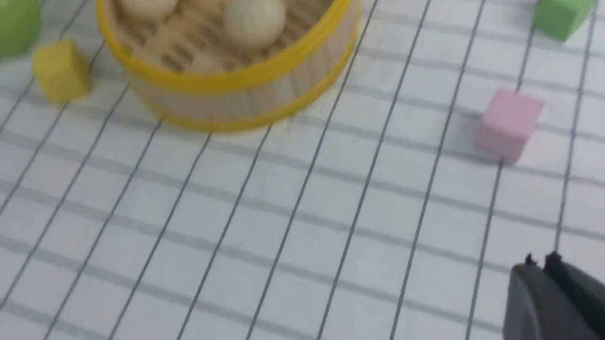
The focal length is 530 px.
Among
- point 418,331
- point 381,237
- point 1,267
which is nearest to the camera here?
point 418,331

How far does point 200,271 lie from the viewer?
41.2 cm

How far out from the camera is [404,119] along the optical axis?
1.429ft

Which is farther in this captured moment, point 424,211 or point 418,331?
point 424,211

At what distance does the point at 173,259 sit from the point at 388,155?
0.190 m

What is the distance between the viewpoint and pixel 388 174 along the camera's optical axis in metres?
0.416

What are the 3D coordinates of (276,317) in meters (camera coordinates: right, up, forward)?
(-0.019, -0.107, 0.382)

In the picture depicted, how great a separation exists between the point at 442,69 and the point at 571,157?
128mm

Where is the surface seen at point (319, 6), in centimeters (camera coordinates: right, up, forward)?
(1.5, 14.5, 46.7)

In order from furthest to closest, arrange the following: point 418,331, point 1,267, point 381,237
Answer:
1. point 1,267
2. point 381,237
3. point 418,331

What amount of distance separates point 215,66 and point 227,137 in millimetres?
62

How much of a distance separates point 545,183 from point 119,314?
0.337 meters

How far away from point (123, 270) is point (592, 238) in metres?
0.353

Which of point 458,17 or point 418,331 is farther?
point 458,17

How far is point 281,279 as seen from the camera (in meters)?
0.395

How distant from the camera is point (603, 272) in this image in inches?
13.69

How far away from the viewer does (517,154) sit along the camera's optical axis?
15.28 inches

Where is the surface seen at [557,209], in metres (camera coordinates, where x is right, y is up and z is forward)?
(0.185, -0.029, 0.375)

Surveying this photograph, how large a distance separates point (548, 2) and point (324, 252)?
274 mm

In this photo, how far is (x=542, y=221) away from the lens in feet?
1.224

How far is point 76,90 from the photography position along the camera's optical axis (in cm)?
52.1

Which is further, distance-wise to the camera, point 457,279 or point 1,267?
point 1,267

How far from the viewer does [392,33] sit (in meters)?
0.478
